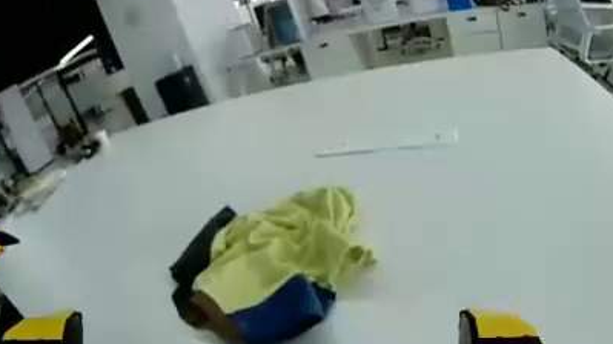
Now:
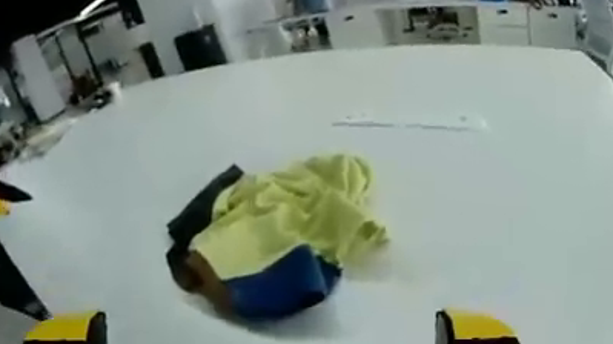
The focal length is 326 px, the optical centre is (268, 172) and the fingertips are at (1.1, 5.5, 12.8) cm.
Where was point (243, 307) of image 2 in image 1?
[249, 337]
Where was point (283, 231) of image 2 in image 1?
[278, 263]
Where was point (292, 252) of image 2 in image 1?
[289, 281]
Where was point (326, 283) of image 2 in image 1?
[322, 306]
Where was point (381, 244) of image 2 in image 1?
[369, 265]
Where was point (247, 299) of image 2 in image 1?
[252, 329]
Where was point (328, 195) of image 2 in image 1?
[315, 226]
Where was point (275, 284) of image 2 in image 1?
[276, 313]
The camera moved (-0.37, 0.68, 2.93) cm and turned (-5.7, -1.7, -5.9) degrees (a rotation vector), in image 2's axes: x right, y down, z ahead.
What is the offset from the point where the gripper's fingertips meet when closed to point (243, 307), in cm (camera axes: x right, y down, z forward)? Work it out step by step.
Match in image 1: (249, 337)
Lens distortion: too large to triangulate
Depth ~ 30.4 cm
Right of the camera ~ -2.5 cm
Down from the camera ~ 13.4 cm
Offset = (right, down, depth) - fingertips = (-2.5, 13.4, 30.4) - (1.1, 5.5, 12.8) = (-3.6, 7.9, 17.6) cm
Is that point where the fingertips would close? no
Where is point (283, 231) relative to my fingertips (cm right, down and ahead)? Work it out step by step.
Match in image 1: (278, 263)
Lens distortion: small
Without the rotation = (278, 263) rotated by (5.7, 1.7, 5.9) degrees = (280, 230)
Shift in x = 280 - 283 = -3 px, too small to triangulate
Depth ~ 37.2 cm
Right of the camera = (x - centre x) * depth / focal length = (283 - 268) * 37.2 / 326 = 1.7 cm
Down from the camera = (y - centre y) * depth / focal length = (231 - 172) * 37.2 / 326 = 6.7 cm
Offset = (right, down, depth) - fingertips = (1.7, 6.7, 37.2) - (1.1, 5.5, 12.8) = (0.6, 1.2, 24.4) cm
Is that point where the fingertips would close? no
